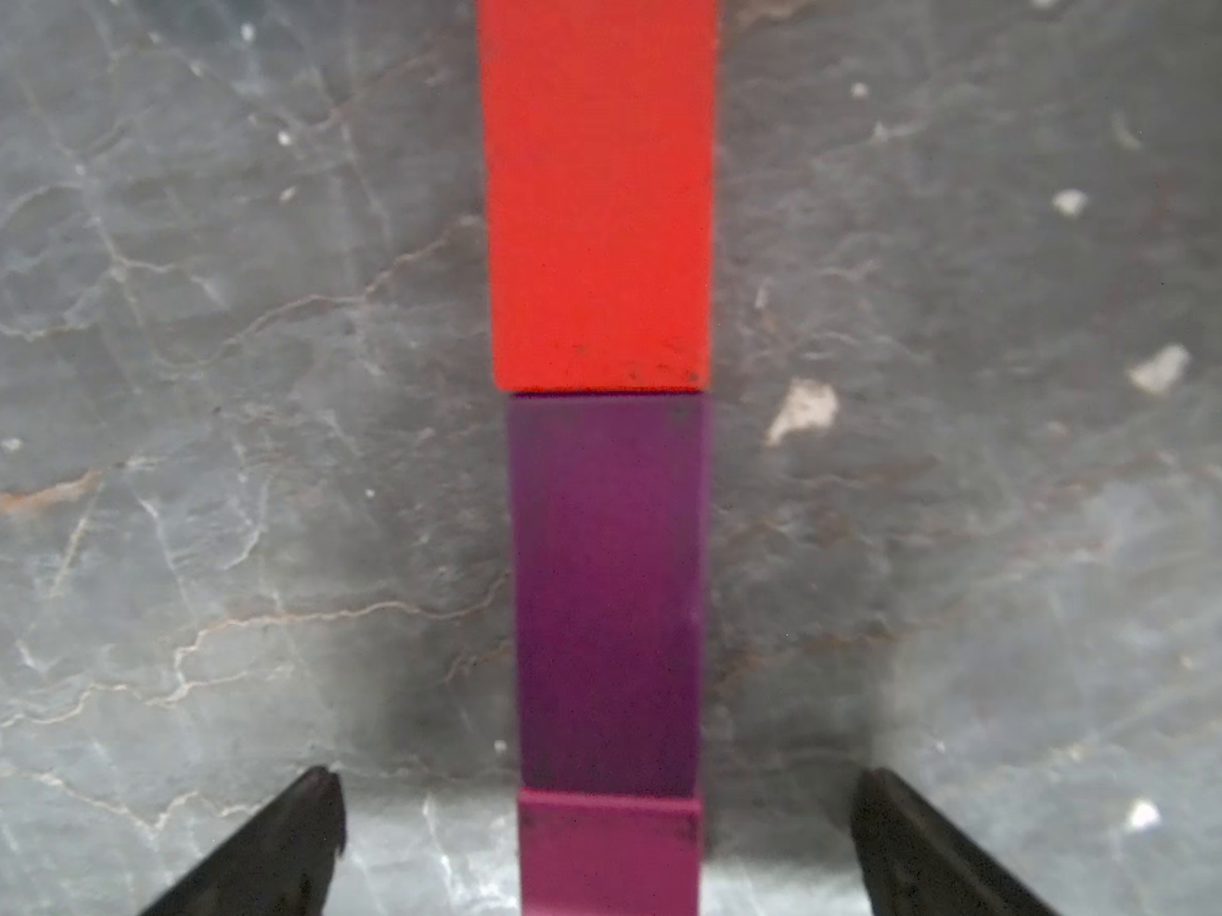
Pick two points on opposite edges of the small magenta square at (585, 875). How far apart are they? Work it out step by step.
Actual size ≈ 2.9 cm
Endpoints: (520, 870), (699, 884)
Size in the image = sqrt((699 - 520)^2 + (884 - 870)^2) = 180 px
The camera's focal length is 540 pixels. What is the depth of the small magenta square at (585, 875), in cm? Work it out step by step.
Distance = focal length * actual size / size in the image = 540 * 2.9 / 180 = 8.7 cm
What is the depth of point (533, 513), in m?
0.077
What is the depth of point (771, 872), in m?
0.102
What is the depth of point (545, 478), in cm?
7.6
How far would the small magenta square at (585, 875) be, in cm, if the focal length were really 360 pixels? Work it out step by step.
Distance = focal length * actual size / size in the image = 360 * 2.9 / 180 = 5.8 cm
